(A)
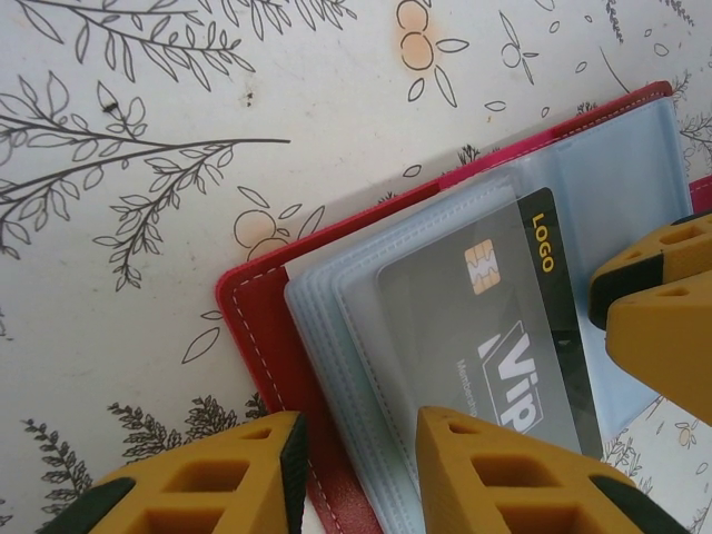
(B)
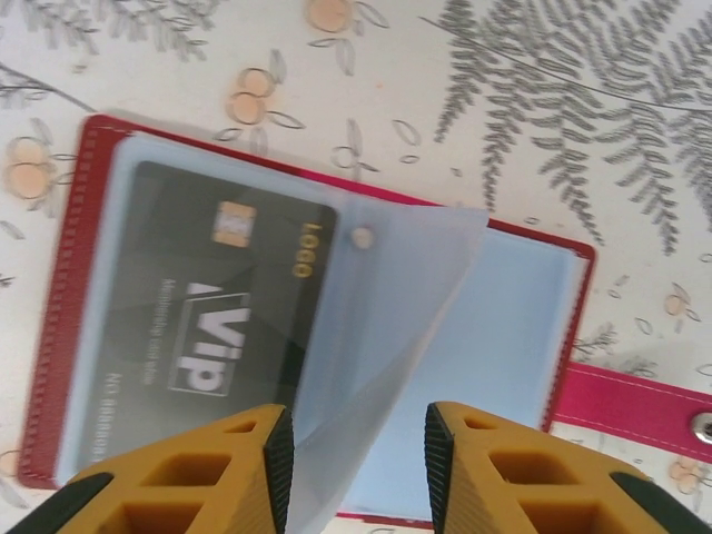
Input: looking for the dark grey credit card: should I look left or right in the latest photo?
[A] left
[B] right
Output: [A]
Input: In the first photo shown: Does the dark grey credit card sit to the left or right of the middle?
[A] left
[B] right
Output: [B]
